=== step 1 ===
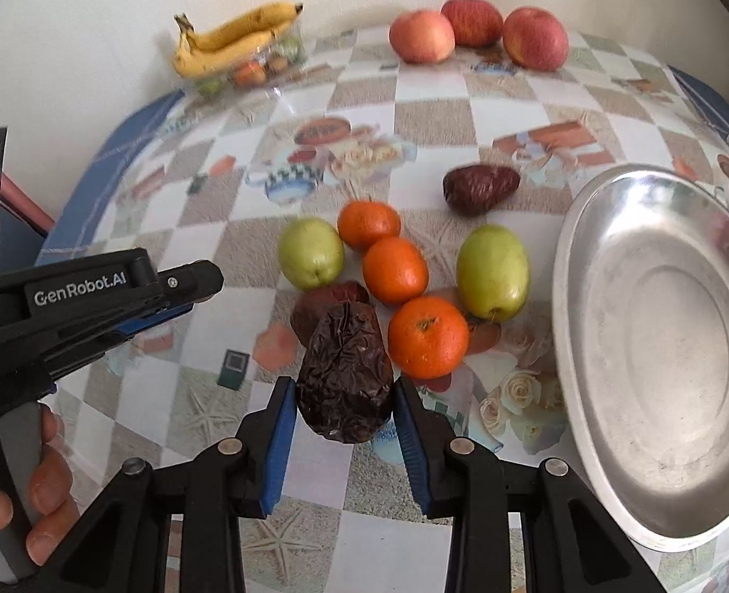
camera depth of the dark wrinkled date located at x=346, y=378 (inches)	4.3
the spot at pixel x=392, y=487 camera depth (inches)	5.6
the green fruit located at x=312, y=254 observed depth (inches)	6.7
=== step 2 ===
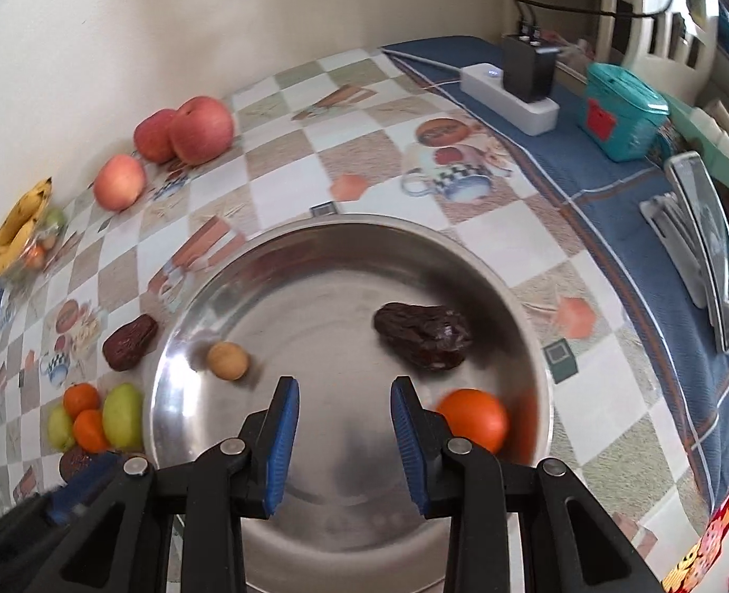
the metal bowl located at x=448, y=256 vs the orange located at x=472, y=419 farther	metal bowl
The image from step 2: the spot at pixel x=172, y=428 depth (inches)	6.6
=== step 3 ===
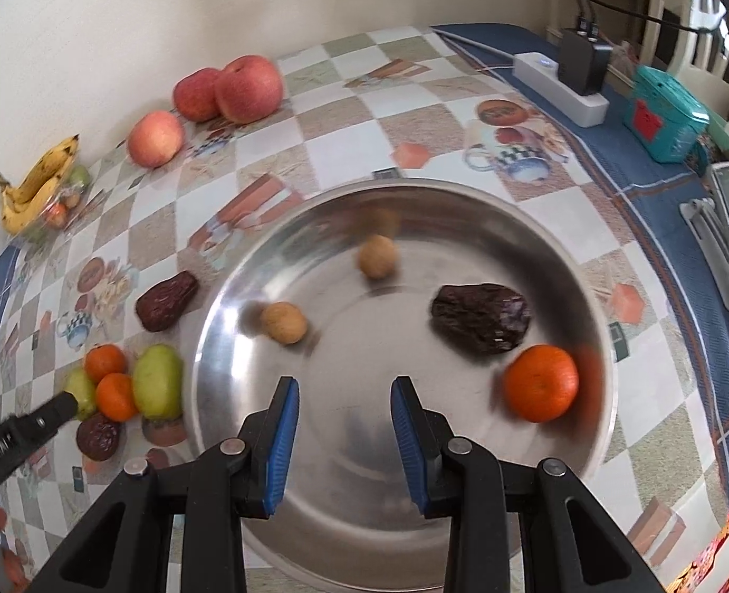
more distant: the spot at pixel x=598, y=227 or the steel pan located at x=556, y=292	spot at pixel x=598, y=227
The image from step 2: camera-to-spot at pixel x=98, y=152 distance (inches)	14.0
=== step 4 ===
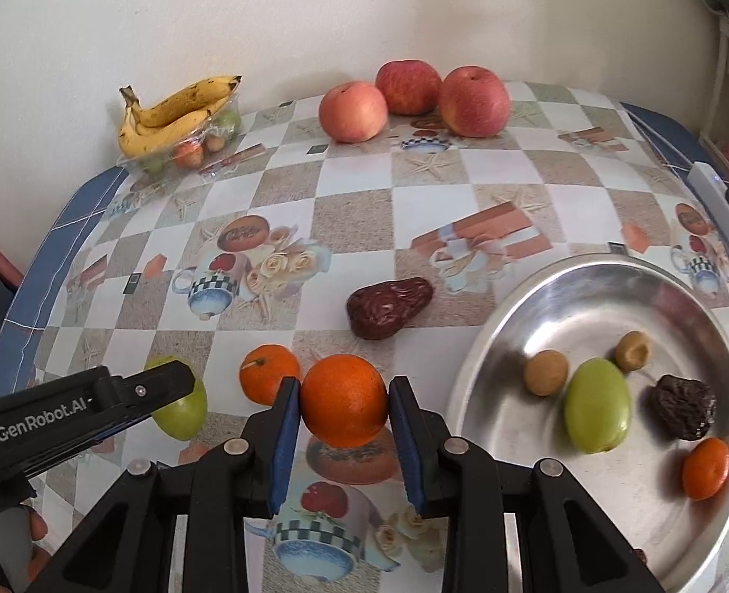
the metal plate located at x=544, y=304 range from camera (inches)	6.7
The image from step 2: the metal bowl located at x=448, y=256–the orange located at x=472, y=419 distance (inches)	3.6
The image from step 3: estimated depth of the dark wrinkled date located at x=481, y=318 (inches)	6.2
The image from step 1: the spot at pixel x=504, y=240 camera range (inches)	5.8
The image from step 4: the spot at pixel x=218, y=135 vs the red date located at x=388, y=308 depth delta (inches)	6.7
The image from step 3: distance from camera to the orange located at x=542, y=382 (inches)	5.3
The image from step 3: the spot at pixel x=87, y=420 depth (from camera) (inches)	6.5
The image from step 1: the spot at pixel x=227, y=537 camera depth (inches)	1.8
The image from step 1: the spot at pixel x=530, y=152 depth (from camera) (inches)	8.1
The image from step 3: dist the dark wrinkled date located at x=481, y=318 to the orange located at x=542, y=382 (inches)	1.8
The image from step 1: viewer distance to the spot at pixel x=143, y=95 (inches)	18.7
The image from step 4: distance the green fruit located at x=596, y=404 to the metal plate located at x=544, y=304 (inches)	2.6
